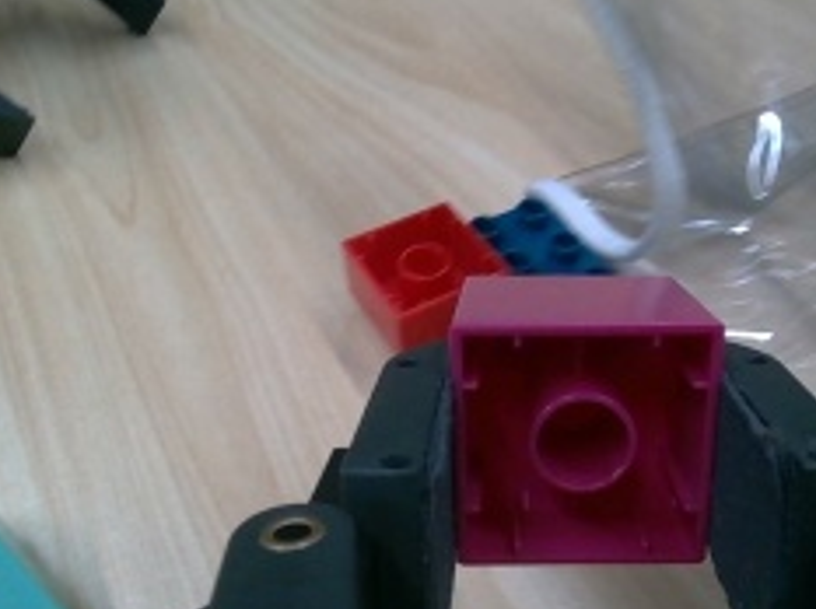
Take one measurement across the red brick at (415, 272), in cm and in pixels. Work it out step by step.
Physical span: about 3.5 cm
Opposite edges: (366, 309), (474, 231)
Apparent span = sqrt((474 - 366)^2 + (309 - 231)^2) = 133 px
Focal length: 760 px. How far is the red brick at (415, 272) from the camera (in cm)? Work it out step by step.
Distance from the camera = focal length * physical span / apparent span = 760 * 3.5 / 133 = 20.0 cm
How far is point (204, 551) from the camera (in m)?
0.164
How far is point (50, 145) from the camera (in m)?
0.255
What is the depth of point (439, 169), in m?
0.252
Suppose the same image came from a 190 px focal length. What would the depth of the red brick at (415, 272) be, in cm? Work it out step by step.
Distance from the camera = focal length * physical span / apparent span = 190 * 3.5 / 133 = 5.0 cm
